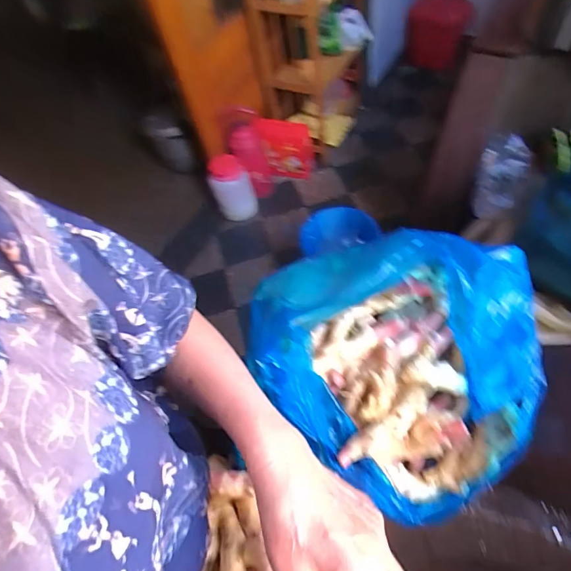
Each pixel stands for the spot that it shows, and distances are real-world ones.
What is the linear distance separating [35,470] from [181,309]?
174 mm

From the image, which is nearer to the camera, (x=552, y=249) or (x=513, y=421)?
(x=513, y=421)

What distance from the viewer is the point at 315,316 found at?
358 millimetres

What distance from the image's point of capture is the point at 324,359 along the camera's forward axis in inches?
17.41

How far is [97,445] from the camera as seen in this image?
22.9 centimetres

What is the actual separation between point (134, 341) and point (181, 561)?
174 mm

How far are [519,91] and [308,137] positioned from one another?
41.82 inches

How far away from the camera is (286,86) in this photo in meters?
2.013

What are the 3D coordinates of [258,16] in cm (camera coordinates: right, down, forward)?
(-11.5, -131.6, 194.0)

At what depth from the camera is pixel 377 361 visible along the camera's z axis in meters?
0.440

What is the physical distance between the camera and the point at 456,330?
342 millimetres

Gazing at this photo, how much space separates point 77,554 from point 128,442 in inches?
2.26

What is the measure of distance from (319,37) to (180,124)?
0.885 meters

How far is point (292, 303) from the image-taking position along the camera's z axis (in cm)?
37.8

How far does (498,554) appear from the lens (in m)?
0.424

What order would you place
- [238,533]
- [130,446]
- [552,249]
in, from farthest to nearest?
[552,249], [238,533], [130,446]

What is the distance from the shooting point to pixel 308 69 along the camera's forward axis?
2.190m

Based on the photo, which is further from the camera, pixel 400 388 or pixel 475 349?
pixel 400 388

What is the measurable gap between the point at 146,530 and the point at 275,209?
1847mm

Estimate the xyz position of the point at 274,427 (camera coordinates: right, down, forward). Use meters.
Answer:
(-0.006, 0.109, 0.290)

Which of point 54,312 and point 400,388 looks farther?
point 400,388

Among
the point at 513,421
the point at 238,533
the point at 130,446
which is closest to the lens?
the point at 130,446

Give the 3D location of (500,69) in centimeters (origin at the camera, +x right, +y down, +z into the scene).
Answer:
(73.9, -73.3, 123.9)
